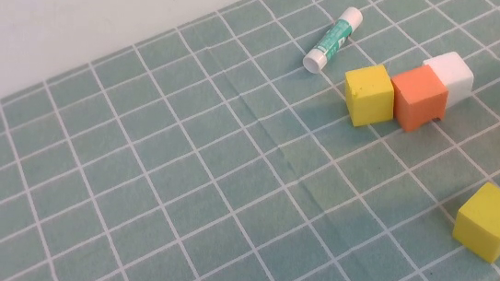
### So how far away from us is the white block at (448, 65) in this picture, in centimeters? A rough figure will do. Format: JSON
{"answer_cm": 48}

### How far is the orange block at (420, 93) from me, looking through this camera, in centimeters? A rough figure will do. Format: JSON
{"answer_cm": 46}

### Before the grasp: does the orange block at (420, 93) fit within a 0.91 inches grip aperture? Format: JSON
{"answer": false}

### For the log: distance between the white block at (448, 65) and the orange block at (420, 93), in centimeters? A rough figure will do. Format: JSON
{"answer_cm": 5}

